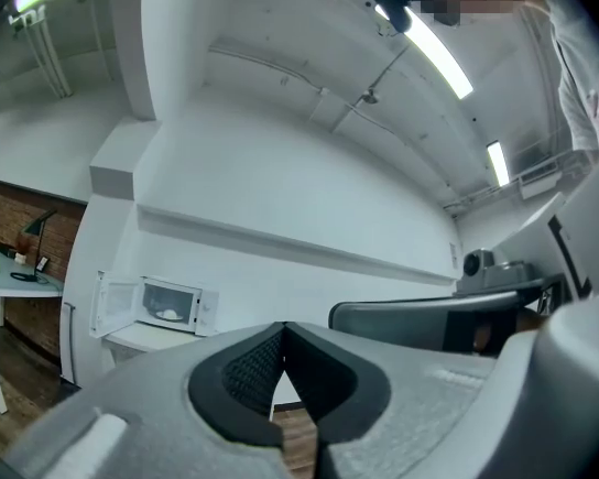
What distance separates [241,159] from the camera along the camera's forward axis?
1.300 m

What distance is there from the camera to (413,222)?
2.298 metres

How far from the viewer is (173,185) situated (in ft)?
3.271

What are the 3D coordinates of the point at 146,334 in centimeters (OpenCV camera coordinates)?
(-69.6, 44.2, 52.1)

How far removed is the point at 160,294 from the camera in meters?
0.703

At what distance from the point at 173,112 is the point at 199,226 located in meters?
1.127

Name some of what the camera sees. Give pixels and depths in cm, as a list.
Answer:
- small plate (169,316): 69.8 cm

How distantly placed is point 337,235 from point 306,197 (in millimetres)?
447

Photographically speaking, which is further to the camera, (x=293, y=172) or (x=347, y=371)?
(x=293, y=172)

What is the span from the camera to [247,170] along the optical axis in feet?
4.251

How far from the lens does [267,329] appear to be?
9.3 cm

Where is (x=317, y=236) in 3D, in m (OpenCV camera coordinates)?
(0.157, -0.029, 1.423)

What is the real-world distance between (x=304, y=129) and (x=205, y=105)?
1139 mm

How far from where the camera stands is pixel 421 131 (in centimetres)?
196.6

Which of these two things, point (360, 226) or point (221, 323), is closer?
point (221, 323)

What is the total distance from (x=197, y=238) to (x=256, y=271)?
1.726 feet

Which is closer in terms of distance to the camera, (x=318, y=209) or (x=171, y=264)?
(x=171, y=264)

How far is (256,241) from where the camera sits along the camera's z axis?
1.337m
